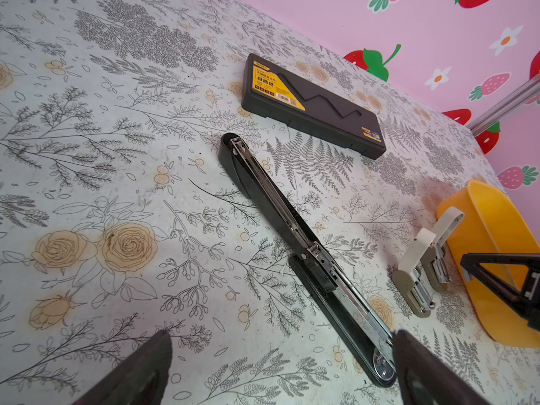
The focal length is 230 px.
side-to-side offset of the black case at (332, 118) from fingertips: right 0.079 meters
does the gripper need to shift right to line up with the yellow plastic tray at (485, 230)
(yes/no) yes
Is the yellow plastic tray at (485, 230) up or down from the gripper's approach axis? down
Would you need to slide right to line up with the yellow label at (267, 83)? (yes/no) no
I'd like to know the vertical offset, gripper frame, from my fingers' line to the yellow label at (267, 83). up 0.096 meters
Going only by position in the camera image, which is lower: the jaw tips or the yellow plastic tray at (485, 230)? the jaw tips
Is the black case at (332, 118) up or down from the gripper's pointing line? up
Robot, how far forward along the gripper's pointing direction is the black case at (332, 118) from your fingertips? 0.311 meters
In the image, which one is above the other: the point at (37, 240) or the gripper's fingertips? the point at (37, 240)
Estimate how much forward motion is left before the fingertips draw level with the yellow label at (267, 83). 0.293 meters
